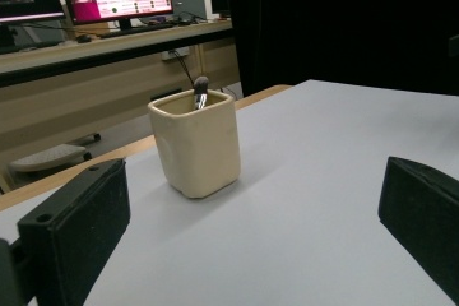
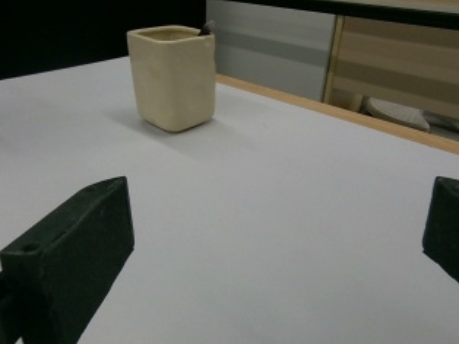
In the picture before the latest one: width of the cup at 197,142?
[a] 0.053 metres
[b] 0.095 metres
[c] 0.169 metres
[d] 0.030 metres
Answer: [b]
